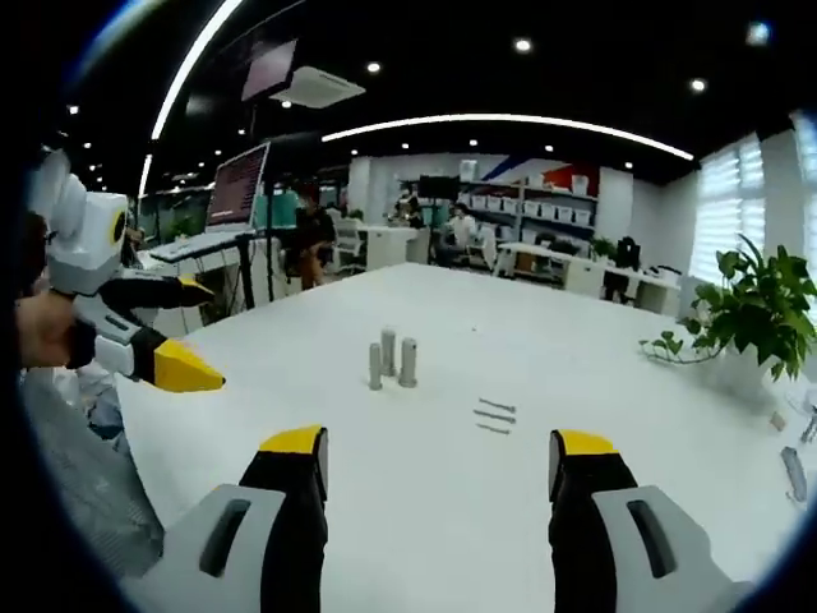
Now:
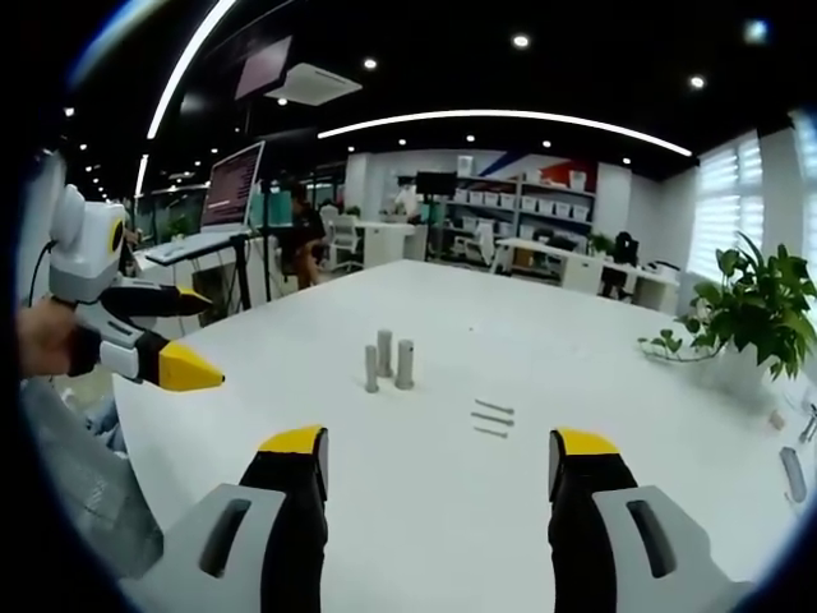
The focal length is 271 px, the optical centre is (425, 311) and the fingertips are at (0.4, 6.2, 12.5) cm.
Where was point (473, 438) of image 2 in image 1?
[475, 437]
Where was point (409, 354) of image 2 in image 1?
[412, 352]
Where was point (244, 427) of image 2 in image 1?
[246, 427]
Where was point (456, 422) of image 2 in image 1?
[458, 421]
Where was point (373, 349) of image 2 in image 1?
[377, 347]
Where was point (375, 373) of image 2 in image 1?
[379, 371]
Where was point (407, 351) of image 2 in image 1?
[410, 349]
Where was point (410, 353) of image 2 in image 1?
[413, 351]
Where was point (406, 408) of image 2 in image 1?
[409, 406]
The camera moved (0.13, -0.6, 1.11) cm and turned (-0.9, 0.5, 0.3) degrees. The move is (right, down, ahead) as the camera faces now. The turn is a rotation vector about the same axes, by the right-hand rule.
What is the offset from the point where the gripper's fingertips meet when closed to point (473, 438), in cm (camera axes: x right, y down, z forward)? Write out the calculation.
In image 1: (475, 437)
Lens distortion: small
Corrected for the turn = (475, 437) rotated by (0.9, -0.5, -0.3) degrees = (473, 431)
Parallax in y = 431 - 438 = -7 px, too small to triangulate
Depth ≈ 27.0 cm
Right of the camera ≈ 5.2 cm
Down from the camera ≈ 13.9 cm
Offset = (right, down, depth) - fingertips = (5.2, 13.9, 27.0) - (0.4, 6.2, 12.5) = (4.8, 7.7, 14.5) cm
Is that point where the fingertips would close? no
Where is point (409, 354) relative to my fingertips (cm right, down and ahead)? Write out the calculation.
In image 1: (412, 352)
Lens distortion: small
Corrected for the turn = (412, 352) rotated by (0.9, -0.5, -0.3) degrees = (410, 348)
Parallax in y = 348 - 354 = -6 px, too small to triangulate
Depth ≈ 33.3 cm
Right of the camera = (x - centre x) × depth / focal length = (409 - 425) × 33.3 / 271 = -2.0 cm
Down from the camera = (y - centre y) × depth / focal length = (354 - 311) × 33.3 / 271 = 5.3 cm
Offset = (right, down, depth) - fingertips = (-2.0, 5.3, 33.3) - (0.4, 6.2, 12.5) = (-2.4, -0.9, 20.8) cm
Is that point where the fingertips would close? no
